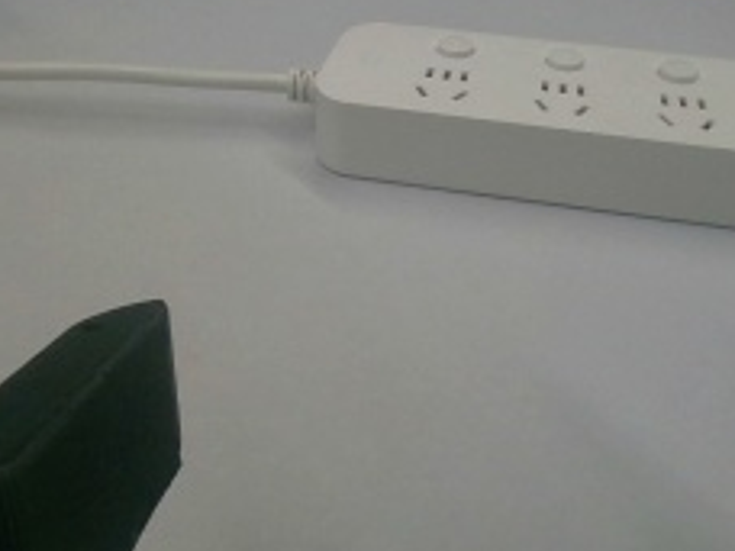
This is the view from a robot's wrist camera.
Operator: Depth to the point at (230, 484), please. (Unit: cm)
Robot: About 16.5 cm.
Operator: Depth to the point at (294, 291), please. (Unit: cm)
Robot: About 21.4 cm.
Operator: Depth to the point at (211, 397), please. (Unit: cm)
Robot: About 18.4 cm.
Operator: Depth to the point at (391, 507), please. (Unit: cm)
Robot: About 16.1 cm.
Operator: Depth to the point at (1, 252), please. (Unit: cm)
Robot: About 22.6 cm.
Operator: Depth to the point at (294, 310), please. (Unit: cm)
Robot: About 20.8 cm.
